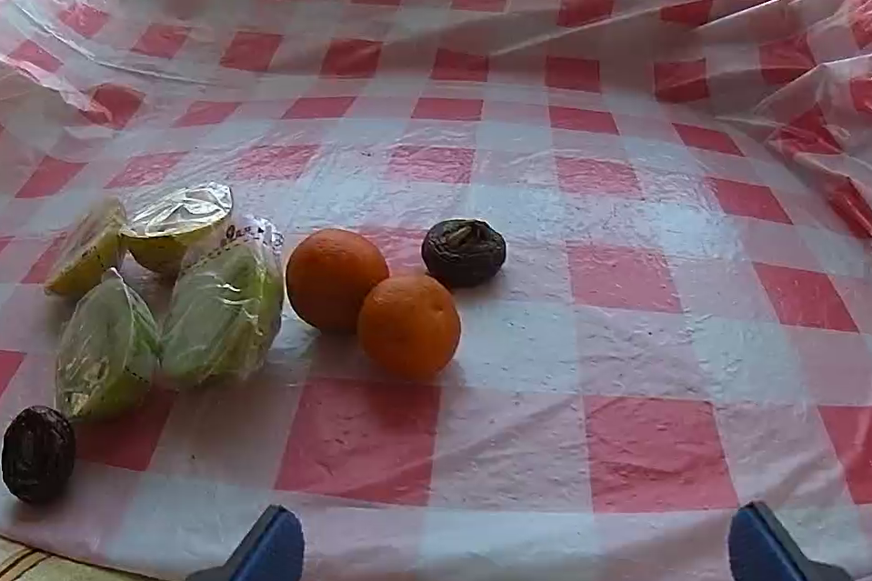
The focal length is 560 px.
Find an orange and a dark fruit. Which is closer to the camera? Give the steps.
Orange: at (335, 268), depth ≈ 21.5 cm
Dark fruit: at (462, 252), depth ≈ 25.8 cm
Comparison: 21.5 < 25.8
Closer: orange
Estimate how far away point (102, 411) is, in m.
0.17
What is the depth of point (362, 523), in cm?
17.8
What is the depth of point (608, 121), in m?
0.45
